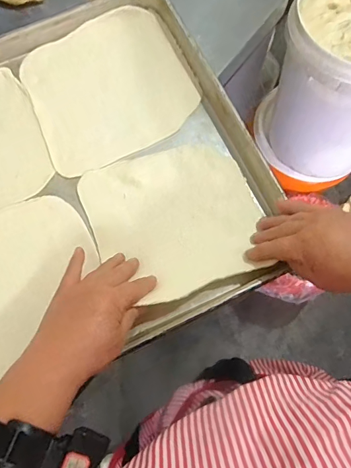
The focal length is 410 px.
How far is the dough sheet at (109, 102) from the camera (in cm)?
50.7
